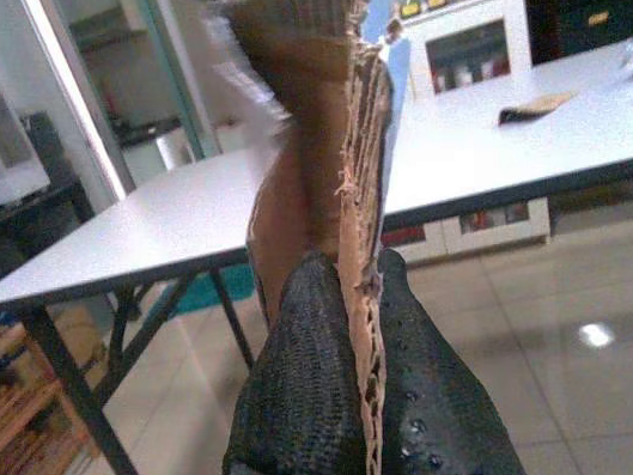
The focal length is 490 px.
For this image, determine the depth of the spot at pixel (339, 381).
approx. 0.061 metres
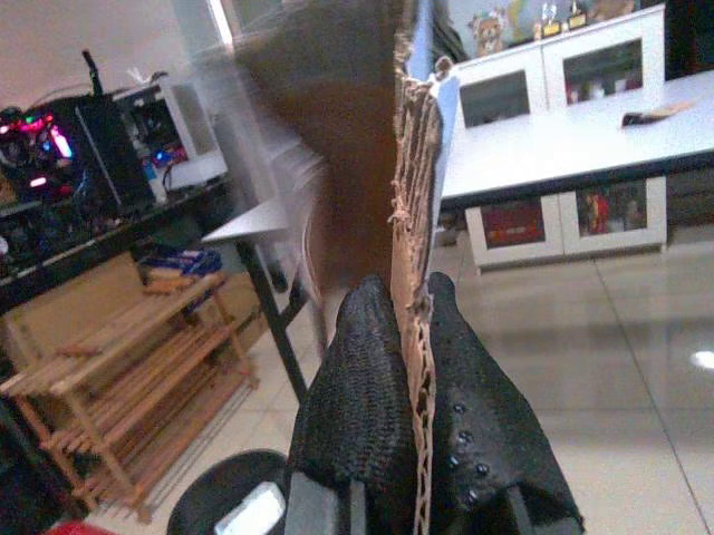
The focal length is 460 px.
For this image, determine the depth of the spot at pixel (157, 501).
approx. 1.163 metres
